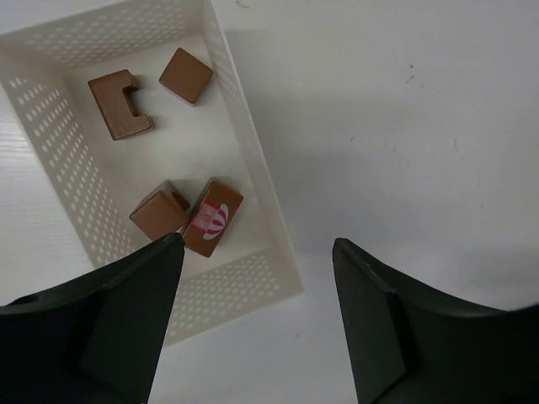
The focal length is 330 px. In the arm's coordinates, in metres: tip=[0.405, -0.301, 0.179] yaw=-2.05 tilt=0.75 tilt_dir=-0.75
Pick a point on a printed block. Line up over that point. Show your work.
Printed block: at (212, 217)
Spot straight below the gripper: (225, 200)
Offset right in the image: about -0.010 m
Offset up in the image: about -0.013 m
Image right, in the arm's axes = (cos(yaw), sin(yaw)) = (cos(-2.05), sin(-2.05)) = (-0.461, -0.887)
Image up, in the arm's axes = (-sin(yaw), cos(yaw)) = (0.887, -0.461)
Move = offset right * image right + offset up * image up = -0.010 * (-0.461, -0.887) + (-0.013) * (0.887, -0.461) = (-0.007, 0.015) m
Goal = tip + move = (0.405, -0.301) + (-0.007, 0.015) = (0.398, -0.286) m
Length of the move = sqrt((-0.007)^2 + 0.015^2) = 0.017 m
Lined up before the move (within 0.02 m)? 0.017 < 0.02, so yes
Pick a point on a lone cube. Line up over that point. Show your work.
Lone cube: at (186, 75)
Spot straight below the gripper: (225, 200)
Offset right in the image: about -0.028 m
Offset up in the image: about 0.097 m
Image right, in the arm's axes = (cos(yaw), sin(yaw)) = (cos(-2.05), sin(-2.05)) = (-0.461, -0.887)
Image up, in the arm's axes = (-sin(yaw), cos(yaw)) = (0.887, -0.461)
Move = offset right * image right + offset up * image up = -0.028 * (-0.461, -0.887) + 0.097 * (0.887, -0.461) = (0.099, -0.020) m
Goal = tip + move = (0.405, -0.301) + (0.099, -0.020) = (0.504, -0.321) m
Length of the move = sqrt(0.099^2 + (-0.020)^2) = 0.101 m
Lined up before the move (within 0.02 m)? 0.101 >= 0.02, so no
